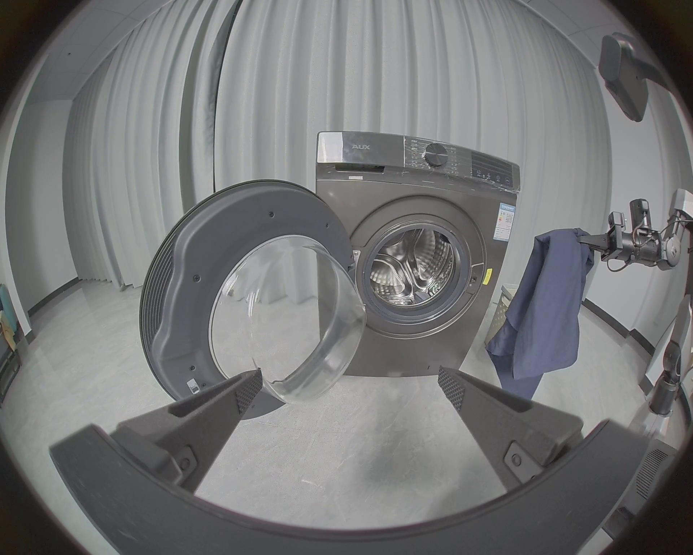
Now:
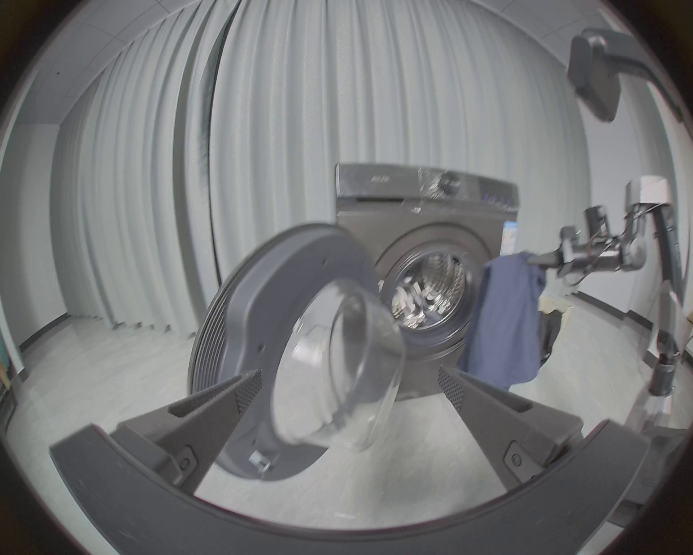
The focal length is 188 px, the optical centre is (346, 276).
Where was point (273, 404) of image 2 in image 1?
[209, 338]
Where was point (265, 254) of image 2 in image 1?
[211, 203]
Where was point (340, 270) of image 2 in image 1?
[293, 226]
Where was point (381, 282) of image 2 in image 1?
[357, 251]
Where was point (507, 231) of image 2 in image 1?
[503, 214]
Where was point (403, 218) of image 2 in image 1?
[384, 187]
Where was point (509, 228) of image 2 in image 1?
[505, 211]
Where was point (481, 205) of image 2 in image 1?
[473, 182]
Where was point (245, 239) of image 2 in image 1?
hidden
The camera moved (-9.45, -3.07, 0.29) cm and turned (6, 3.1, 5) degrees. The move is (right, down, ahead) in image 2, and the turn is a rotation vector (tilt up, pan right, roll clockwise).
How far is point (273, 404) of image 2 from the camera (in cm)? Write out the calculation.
In image 1: (209, 338)
Lens distortion: too large to triangulate
Depth by eye ≈ 18.1 cm
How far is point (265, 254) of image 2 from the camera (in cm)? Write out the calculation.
In image 1: (211, 203)
Lens distortion: too large to triangulate
Depth by eye ≈ 18.1 cm
